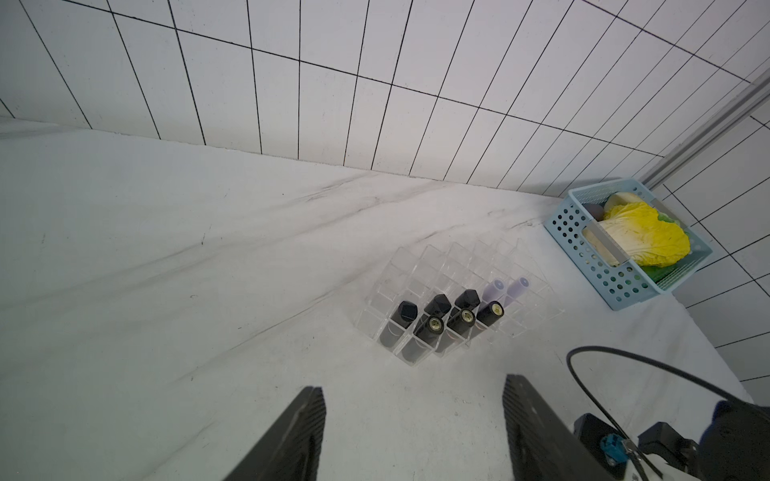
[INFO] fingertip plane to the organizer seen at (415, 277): 25.2 cm
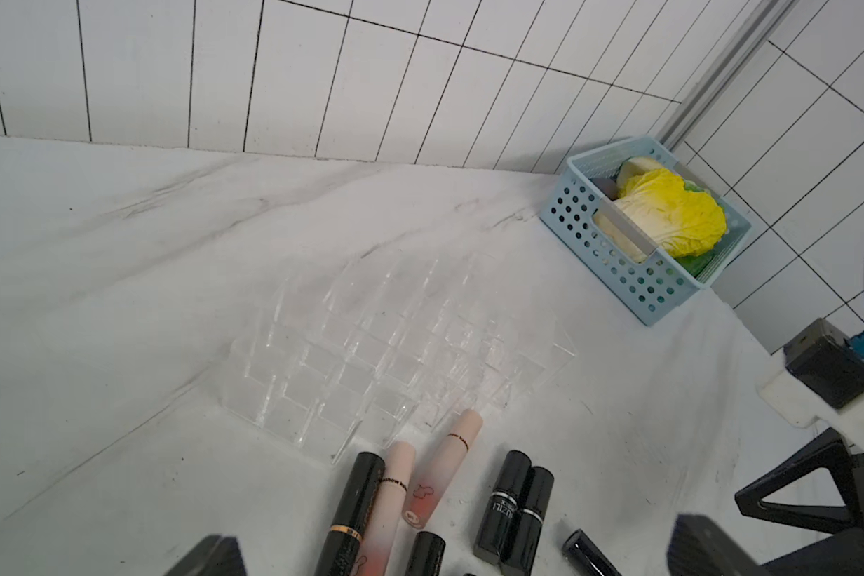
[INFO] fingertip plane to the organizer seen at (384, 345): 26.1 cm
